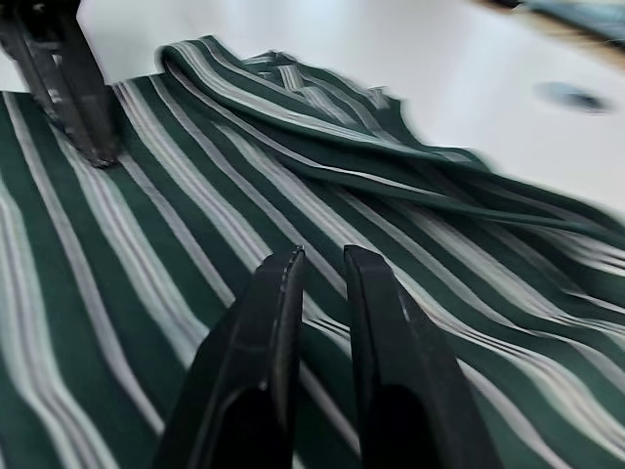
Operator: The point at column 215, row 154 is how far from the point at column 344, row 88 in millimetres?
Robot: The vector from the point at column 344, row 88 to the point at column 215, row 154 has a length of 122 mm.
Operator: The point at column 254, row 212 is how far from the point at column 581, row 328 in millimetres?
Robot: The vector from the point at column 581, row 328 to the point at column 254, row 212 has a length of 155 mm.
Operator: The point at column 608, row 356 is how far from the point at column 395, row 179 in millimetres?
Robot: The vector from the point at column 395, row 179 to the point at column 608, row 356 has a length of 118 mm.
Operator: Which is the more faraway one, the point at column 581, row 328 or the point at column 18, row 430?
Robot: For the point at column 581, row 328 versus the point at column 18, row 430, the deeper object is the point at column 581, row 328.
